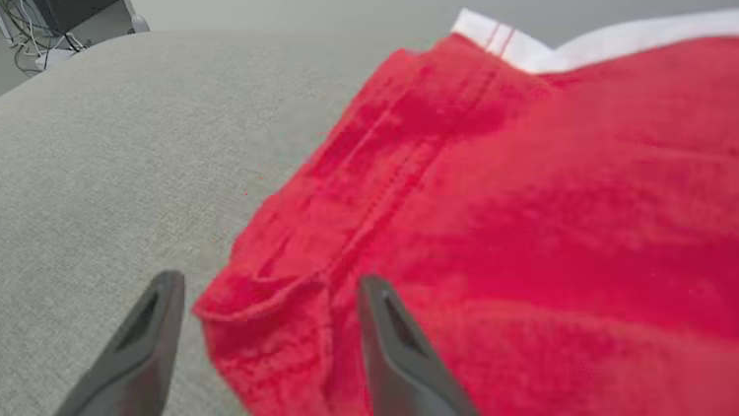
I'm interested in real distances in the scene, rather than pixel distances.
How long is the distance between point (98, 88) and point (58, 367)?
1.008 ft

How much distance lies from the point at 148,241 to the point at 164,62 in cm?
26.8

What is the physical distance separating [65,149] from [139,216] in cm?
13.0

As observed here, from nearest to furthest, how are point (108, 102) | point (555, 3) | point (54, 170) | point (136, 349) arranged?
point (136, 349), point (54, 170), point (108, 102), point (555, 3)

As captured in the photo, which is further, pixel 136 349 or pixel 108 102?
pixel 108 102

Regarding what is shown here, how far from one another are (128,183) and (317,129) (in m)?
0.11

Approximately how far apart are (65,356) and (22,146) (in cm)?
23.4

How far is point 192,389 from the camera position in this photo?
0.507 feet

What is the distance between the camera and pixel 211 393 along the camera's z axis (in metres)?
0.15

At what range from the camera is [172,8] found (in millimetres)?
905

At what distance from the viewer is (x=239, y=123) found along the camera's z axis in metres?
0.30

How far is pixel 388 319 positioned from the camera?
9.4 centimetres

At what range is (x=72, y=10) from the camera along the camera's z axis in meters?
1.60

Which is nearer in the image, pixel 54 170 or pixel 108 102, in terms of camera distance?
pixel 54 170

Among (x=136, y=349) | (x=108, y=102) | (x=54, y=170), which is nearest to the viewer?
(x=136, y=349)

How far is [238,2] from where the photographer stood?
0.81 meters

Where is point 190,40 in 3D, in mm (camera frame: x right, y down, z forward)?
(-172, -162, 461)

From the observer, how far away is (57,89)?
1.386 ft

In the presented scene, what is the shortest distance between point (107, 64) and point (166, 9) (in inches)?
21.11

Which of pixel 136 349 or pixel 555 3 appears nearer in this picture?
pixel 136 349

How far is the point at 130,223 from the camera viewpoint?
0.23 meters

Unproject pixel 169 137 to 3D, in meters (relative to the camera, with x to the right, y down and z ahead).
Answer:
(-0.126, -0.046, 0.296)

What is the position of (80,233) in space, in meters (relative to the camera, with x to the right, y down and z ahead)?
(-0.150, 0.011, 0.230)
